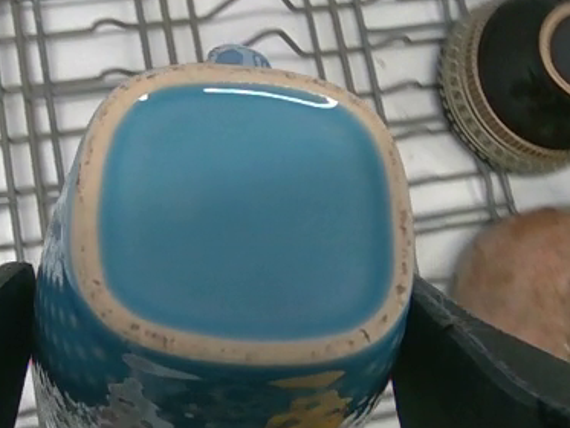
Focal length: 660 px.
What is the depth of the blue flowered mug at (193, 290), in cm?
9.9
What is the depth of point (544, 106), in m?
0.350
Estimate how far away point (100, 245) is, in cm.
9.2
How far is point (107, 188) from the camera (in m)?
0.096
